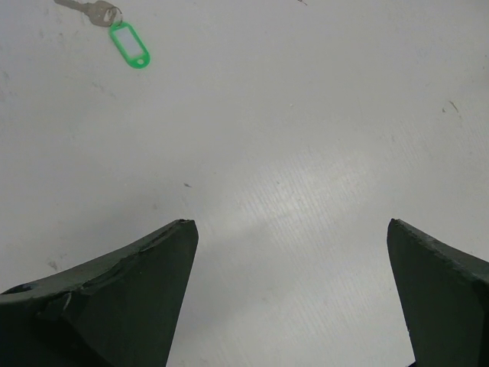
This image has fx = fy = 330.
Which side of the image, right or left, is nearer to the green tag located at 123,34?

left

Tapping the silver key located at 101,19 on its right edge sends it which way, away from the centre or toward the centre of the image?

away from the centre

